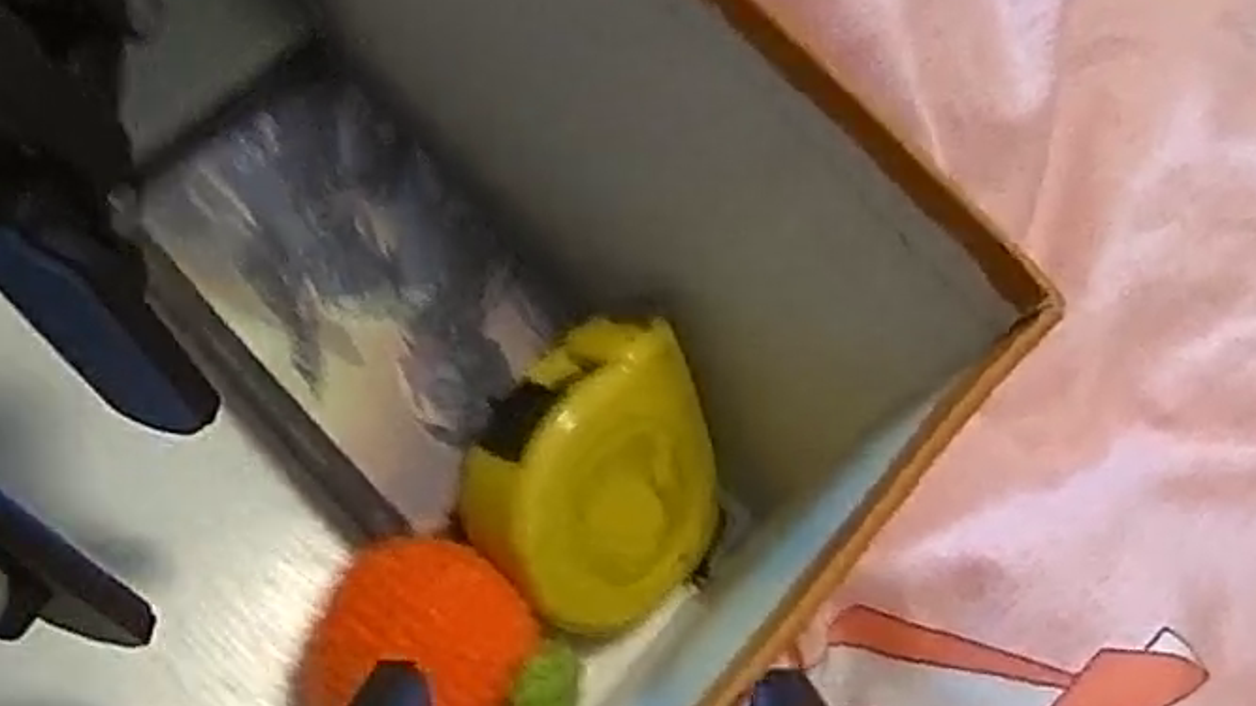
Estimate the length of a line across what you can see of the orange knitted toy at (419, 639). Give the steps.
True size ~ 3.9 cm
Edges: (312, 632), (538, 648)
Size in pixels = sqrt((538 - 312)**2 + (648 - 632)**2) = 227 px
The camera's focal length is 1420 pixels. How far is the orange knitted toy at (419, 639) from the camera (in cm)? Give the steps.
Depth = focal length * true size / size in pixels = 1420 * 3.9 / 227 = 24.4 cm
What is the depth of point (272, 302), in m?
0.267
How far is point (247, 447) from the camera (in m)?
0.252
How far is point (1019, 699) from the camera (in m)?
0.280
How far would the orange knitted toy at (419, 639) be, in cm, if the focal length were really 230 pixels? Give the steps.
Depth = focal length * true size / size in pixels = 230 * 3.9 / 227 = 4.0 cm
